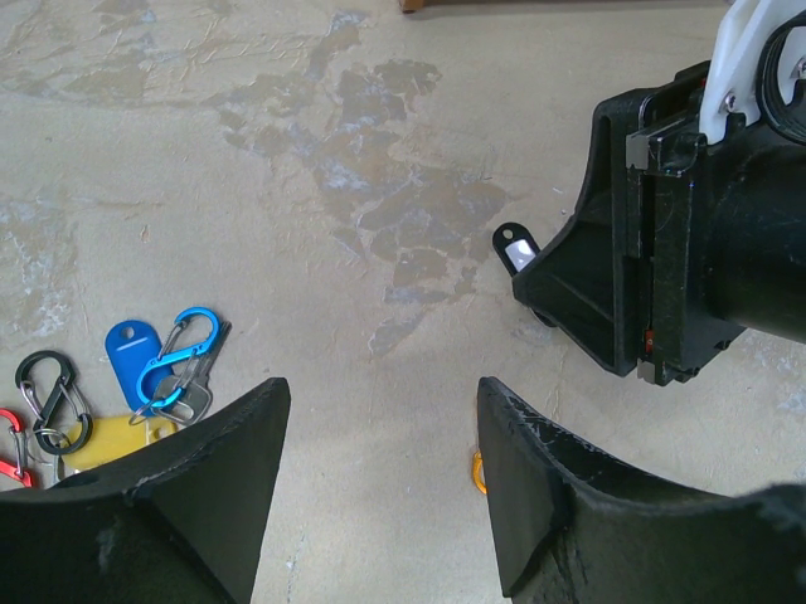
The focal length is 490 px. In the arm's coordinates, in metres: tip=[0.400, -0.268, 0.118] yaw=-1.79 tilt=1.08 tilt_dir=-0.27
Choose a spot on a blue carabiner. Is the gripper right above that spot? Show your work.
Blue carabiner: pixel (164, 359)
Where the gripper would land: (372, 405)
Error right in the image ≈ -0.098 m
Error up in the image ≈ 0.020 m
Image right, in the arm's axes = (cos(yaw), sin(yaw)) = (cos(-1.79), sin(-1.79)) = (-0.217, -0.976)
Image up, in the arm's axes = (-sin(yaw), cos(yaw)) = (0.976, -0.217)
Move = error right × image right + error up × image up = -0.098 × (-0.217, -0.976) + 0.020 × (0.976, -0.217) = (0.041, 0.091) m
Target = tip + move = (0.400, -0.268) + (0.041, 0.091) = (0.441, -0.177) m
Length of the move = √(0.041² + 0.091²) = 0.100 m
Lined up (within 0.02 m)? 0.100 ≥ 0.02, so no
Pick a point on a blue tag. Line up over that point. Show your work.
Blue tag: pixel (132, 345)
Where the gripper would land: (372, 405)
Error right in the image ≈ -0.116 m
Error up in the image ≈ 0.027 m
Image right, in the arm's axes = (cos(yaw), sin(yaw)) = (cos(-1.79), sin(-1.79)) = (-0.217, -0.976)
Image up, in the arm's axes = (-sin(yaw), cos(yaw)) = (0.976, -0.217)
Move = error right × image right + error up × image up = -0.116 × (-0.217, -0.976) + 0.027 × (0.976, -0.217) = (0.052, 0.107) m
Target = tip + move = (0.400, -0.268) + (0.052, 0.107) = (0.452, -0.161) m
Length of the move = √(0.052² + 0.107²) = 0.119 m
Lined up before the move (within 0.02 m)? 0.119 ≥ 0.02, so no
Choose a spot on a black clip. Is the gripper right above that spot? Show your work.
Black clip: pixel (59, 395)
Where the gripper would land: (372, 405)
Error right in the image ≈ -0.144 m
Error up in the image ≈ 0.003 m
Image right, in the arm's axes = (cos(yaw), sin(yaw)) = (cos(-1.79), sin(-1.79)) = (-0.217, -0.976)
Image up, in the arm's axes = (-sin(yaw), cos(yaw)) = (0.976, -0.217)
Move = error right × image right + error up × image up = -0.144 × (-0.217, -0.976) + 0.003 × (0.976, -0.217) = (0.034, 0.140) m
Target = tip + move = (0.400, -0.268) + (0.034, 0.140) = (0.434, -0.128) m
Length of the move = √(0.034² + 0.140²) = 0.144 m
Lined up (within 0.02 m)? 0.144 ≥ 0.02, so no
